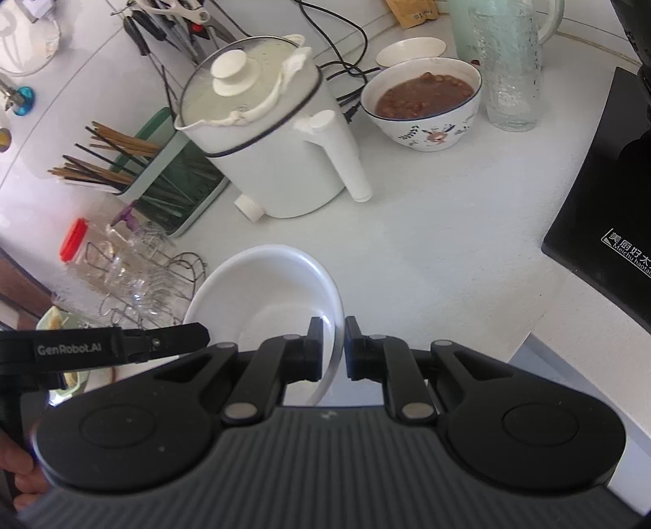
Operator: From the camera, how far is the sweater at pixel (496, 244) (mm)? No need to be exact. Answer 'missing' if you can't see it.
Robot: missing
Operator: Camera-to-surface at (289, 276) range (mm)? No need to be exact.
Robot: 177 mm.
Operator: The white electric kettle at pixel (268, 142) from the surface at (244, 207), distance (mm)? No need to be exact. Answer 'missing' if you can't see it.
Robot: 116 mm.
